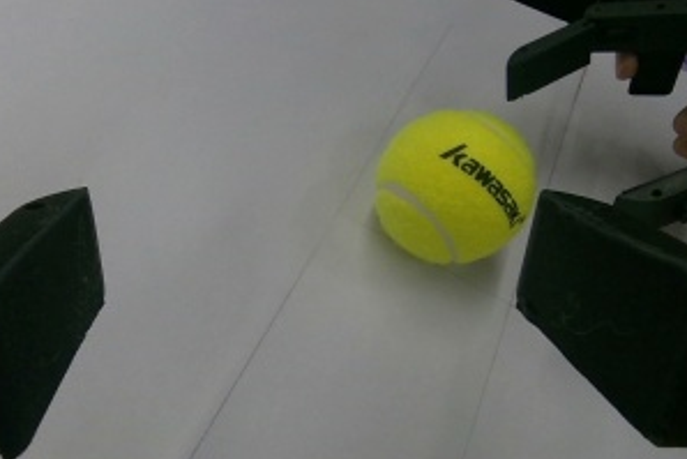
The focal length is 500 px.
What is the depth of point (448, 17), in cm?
34.8
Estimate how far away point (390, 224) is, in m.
0.22
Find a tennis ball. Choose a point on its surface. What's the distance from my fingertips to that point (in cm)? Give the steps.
Where the fingertips would meet: pixel (300, 236), depth ~ 10.8 cm
Tennis ball: pixel (457, 183), depth ~ 19.0 cm
Ahead = object depth - fingertip depth = 19.0 - 10.8 = 8.2 cm
Right of the fingertips ~ 6.3 cm
Down from the fingertips ~ -2.4 cm
Total distance = sqrt(ahead**2 + right**2 + down**2) = sqrt(8.2**2 + 6.3**2 + (-2.4)**2) = 10.6 cm
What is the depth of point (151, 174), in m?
0.24
